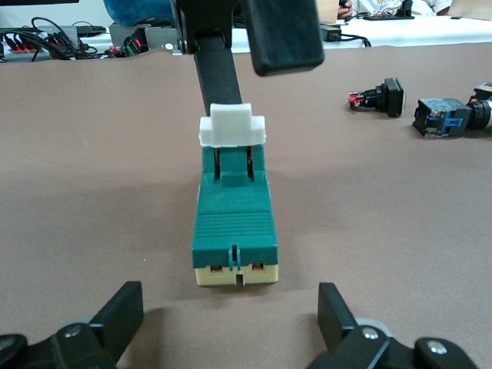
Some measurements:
> How far to the side of the end effector does the load switch lie? Report lengths in cm.
right: 0.3 centimetres
> teleop check: sideways distance from claw to the white lever? Report lengths in cm.
right: 0.1 centimetres
> How far does the hand have to reach forward to get level with the white lever?
Options: 2.8 centimetres | 1.6 centimetres
2.8 centimetres
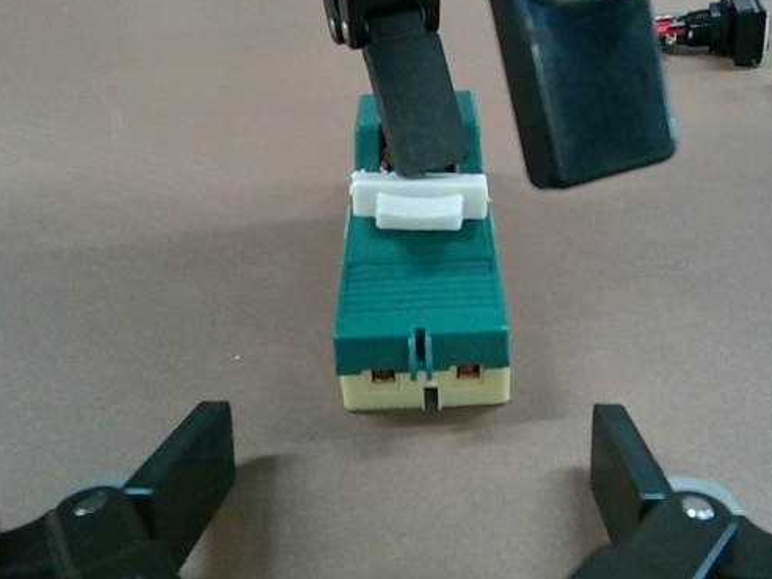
> How far to the side of the end effector does the load switch @ x=421, y=283 lie? Report lengths in cm.
right: 0.3 centimetres
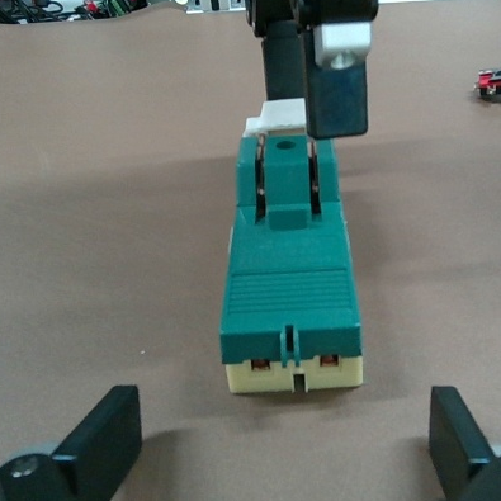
> How far to the side of the end effector does the load switch @ x=291, y=287 lie? Report lengths in cm.
right: 0.3 centimetres
